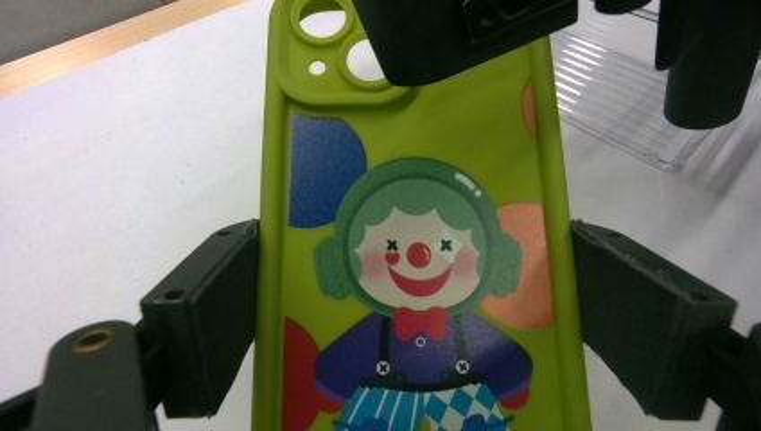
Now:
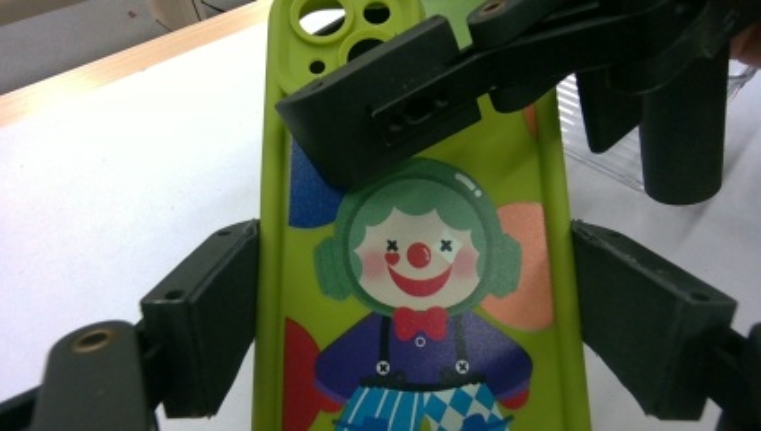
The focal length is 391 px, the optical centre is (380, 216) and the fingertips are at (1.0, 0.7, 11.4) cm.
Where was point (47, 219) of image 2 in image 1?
[53, 193]
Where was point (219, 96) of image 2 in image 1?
[226, 68]
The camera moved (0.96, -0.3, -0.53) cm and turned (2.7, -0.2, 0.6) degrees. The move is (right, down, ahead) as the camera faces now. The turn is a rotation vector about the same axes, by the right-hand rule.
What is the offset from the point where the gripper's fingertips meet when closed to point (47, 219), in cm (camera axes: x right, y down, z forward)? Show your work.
Match in image 1: (53, 193)
Lens distortion: small
With the camera's turn undone = (53, 193) rotated by (-2.7, 0.2, -0.6) degrees = (56, 215)
Disparity in x = 56 - 47 = 9 px, too small to triangulate
Estimated depth ≈ 23.2 cm
Right of the camera ≈ -20.0 cm
Down from the camera ≈ 0.2 cm
From the fingertips = (right, down, depth) - fingertips = (-20.0, 0.2, 23.2) - (1.0, 0.7, 11.4) = (-21.0, -0.5, 11.8) cm
Would closing now pinch that exact spot? no
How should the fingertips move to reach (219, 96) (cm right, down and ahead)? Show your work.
Match in image 1: (226, 68)
Lens distortion: small, but the parallax is too slight for a reliable depth
Estimated depth ≈ 30.7 cm
Right of the camera = (x - centre x) · depth / focal length = (219 - 380) · 30.7 / 391 = -12.6 cm
Down from the camera = (y - centre y) · depth / focal length = (96 - 216) · 30.7 / 391 = -9.4 cm
From the fingertips = (right, down, depth) - fingertips = (-12.6, -9.4, 30.7) - (1.0, 0.7, 11.4) = (-13.6, -10.1, 19.3) cm
Would closing now pinch that exact spot? no
